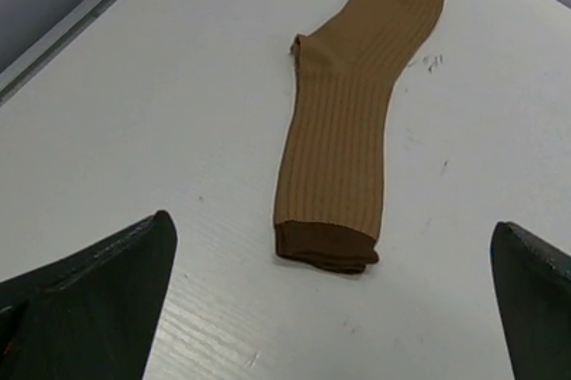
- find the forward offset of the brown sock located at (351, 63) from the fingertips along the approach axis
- 28.1 cm
